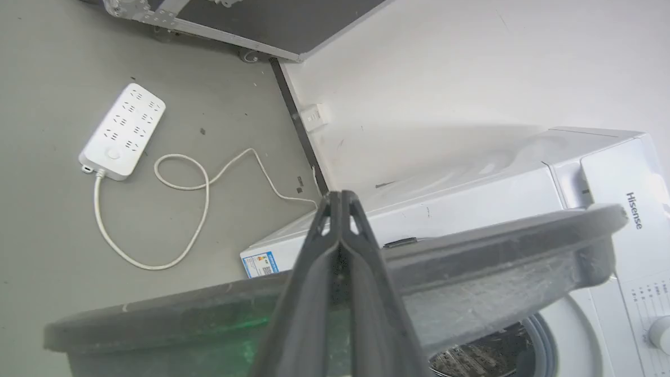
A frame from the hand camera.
The point at [171, 245] is how far from the grey floor seen at [38, 222], in m? Return JSON. -> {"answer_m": 0.242}
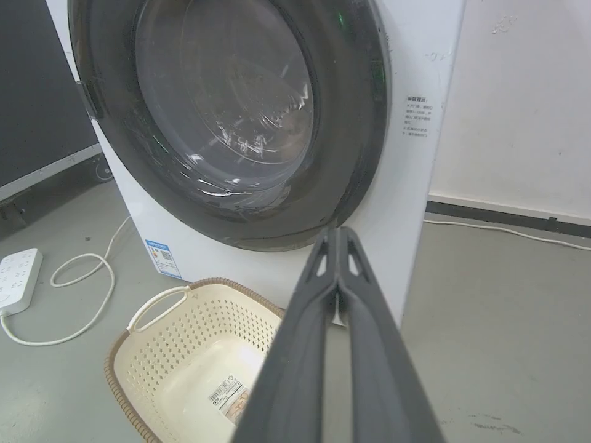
The door seen at [227, 104] is how far from the point at [84, 373], in m? Return JSON. -> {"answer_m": 0.605}
